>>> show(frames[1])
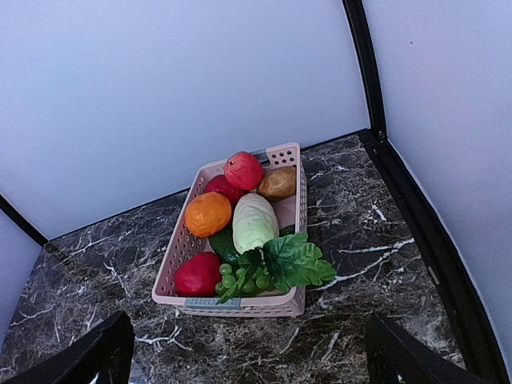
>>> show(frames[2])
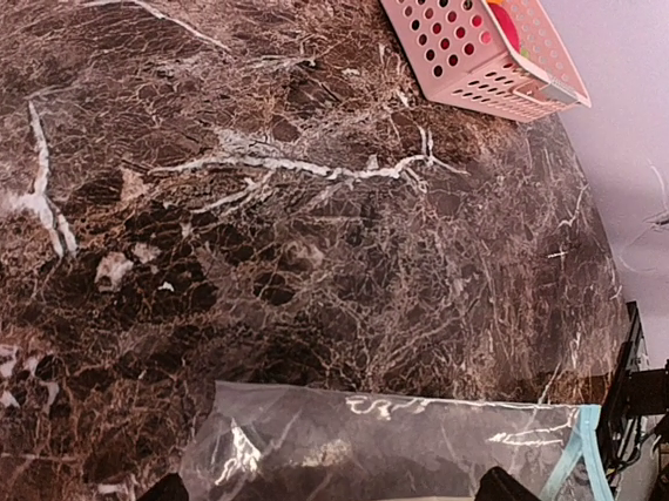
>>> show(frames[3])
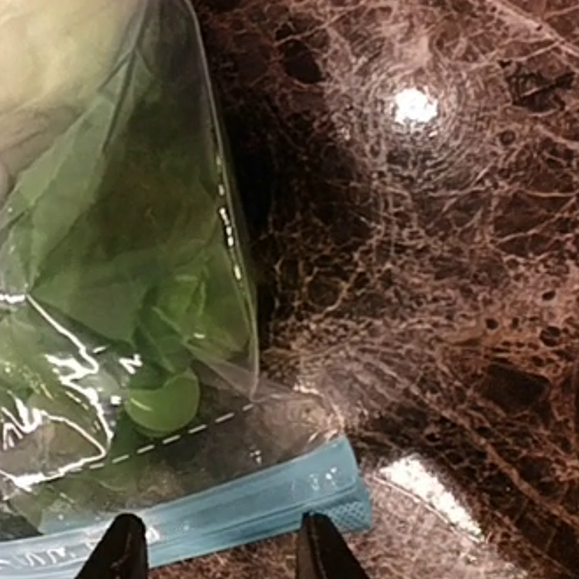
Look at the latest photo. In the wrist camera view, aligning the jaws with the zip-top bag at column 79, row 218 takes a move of 3 centimeters to the left and 4 centimeters up.
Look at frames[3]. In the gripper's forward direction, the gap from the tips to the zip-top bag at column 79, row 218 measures 4 centimeters.
